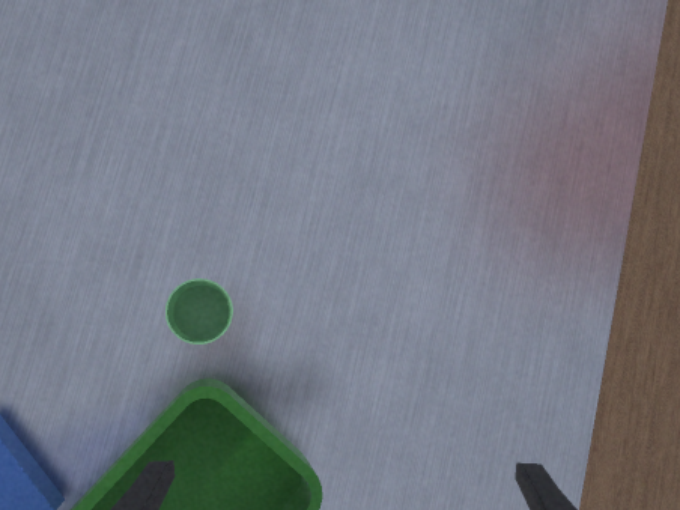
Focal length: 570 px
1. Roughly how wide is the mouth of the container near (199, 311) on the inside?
Roughly 3.2 centimetres
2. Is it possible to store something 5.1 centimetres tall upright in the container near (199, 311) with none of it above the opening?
Nope
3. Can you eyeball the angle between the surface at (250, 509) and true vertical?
Roughly 90 degrees
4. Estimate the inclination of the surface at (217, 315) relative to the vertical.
Roughly 89 degrees
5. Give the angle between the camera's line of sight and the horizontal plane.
Roughly 76 degrees
